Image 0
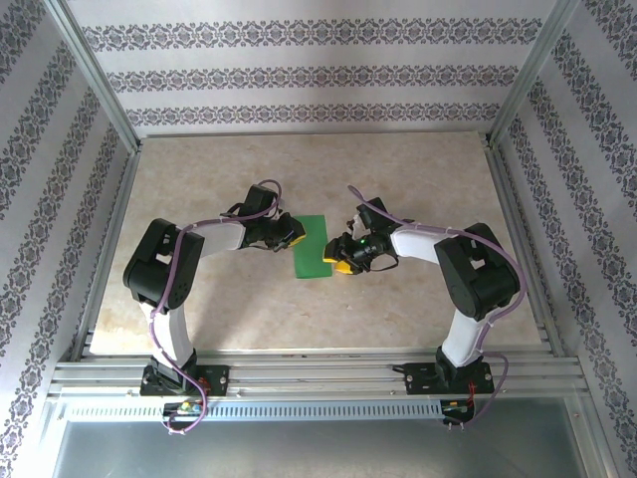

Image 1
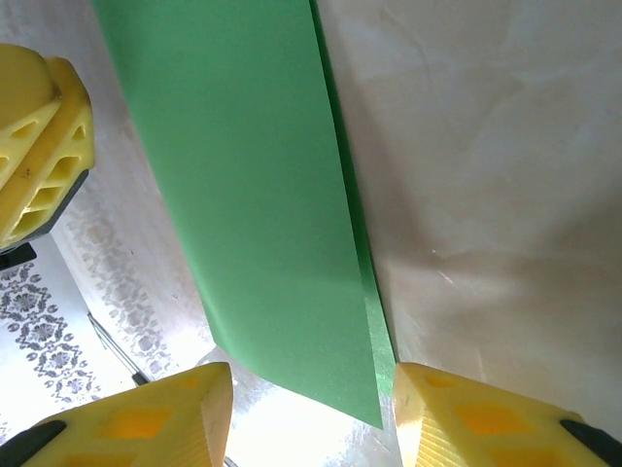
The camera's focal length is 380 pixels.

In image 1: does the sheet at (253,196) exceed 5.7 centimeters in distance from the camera Yes.
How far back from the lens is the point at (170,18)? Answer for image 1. 11.1 centimeters.
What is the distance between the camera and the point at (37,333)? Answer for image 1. 61.4 centimeters.
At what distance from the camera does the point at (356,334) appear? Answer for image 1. 11.3 centimeters.
